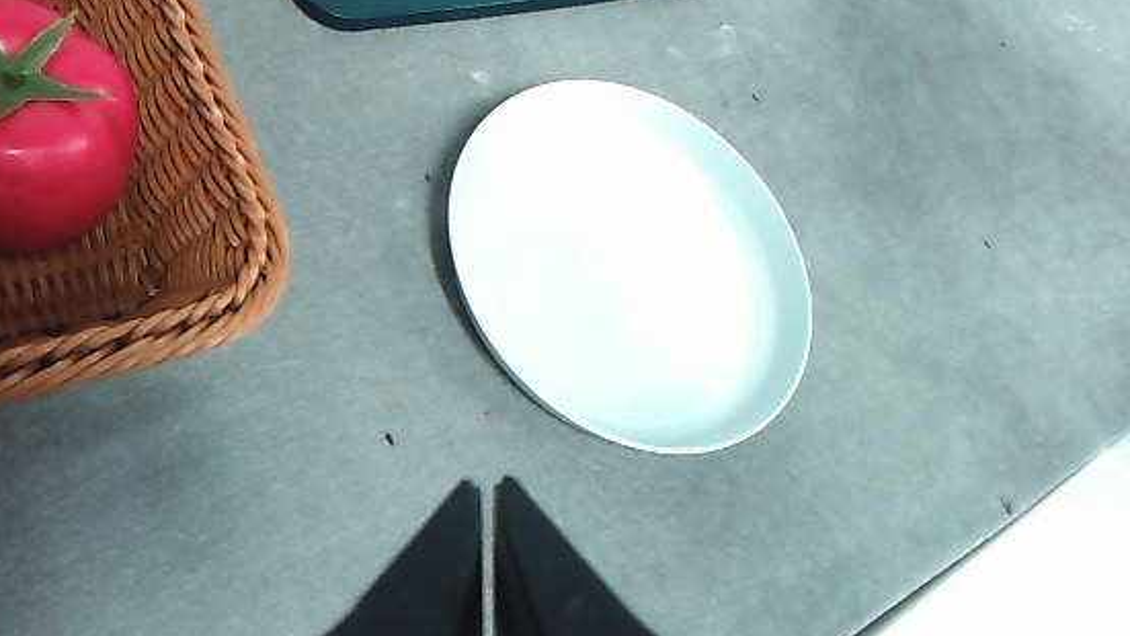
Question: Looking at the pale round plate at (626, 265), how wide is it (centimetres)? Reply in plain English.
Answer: To fit around the pale round plate at (626, 265), the fingers should spread 19 centimetres.

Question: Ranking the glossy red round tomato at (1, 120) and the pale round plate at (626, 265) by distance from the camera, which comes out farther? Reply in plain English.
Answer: Between the glossy red round tomato at (1, 120) and the pale round plate at (626, 265), the one lying at greater depth is the pale round plate.

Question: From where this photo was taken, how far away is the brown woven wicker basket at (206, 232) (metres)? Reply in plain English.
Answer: The brown woven wicker basket at (206, 232) lies at roughly 0.32 metres from the camera.

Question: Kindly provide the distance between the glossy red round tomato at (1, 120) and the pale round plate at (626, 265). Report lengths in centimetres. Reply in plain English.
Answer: The actual distance between the glossy red round tomato at (1, 120) and the pale round plate at (626, 265) is close to 27 centimetres.

